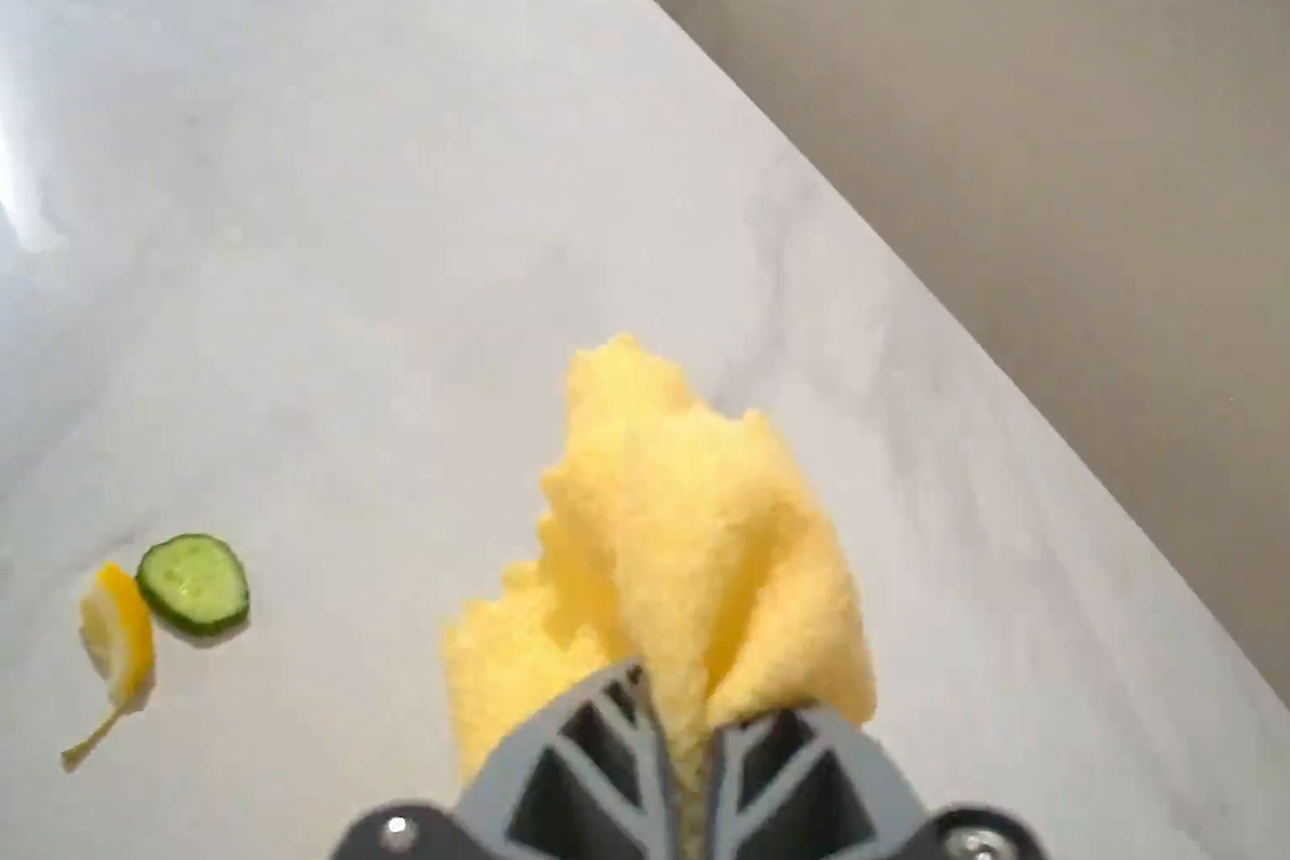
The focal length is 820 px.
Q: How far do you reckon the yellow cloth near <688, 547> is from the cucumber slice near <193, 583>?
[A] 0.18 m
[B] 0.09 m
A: [A]
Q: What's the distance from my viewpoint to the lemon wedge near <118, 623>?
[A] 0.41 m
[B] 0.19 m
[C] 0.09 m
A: [B]
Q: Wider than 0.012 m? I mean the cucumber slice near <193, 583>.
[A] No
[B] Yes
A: [B]
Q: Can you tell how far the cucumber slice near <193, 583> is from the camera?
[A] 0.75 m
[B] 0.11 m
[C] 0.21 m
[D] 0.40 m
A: [C]
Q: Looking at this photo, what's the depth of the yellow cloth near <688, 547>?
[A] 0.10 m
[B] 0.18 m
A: [A]
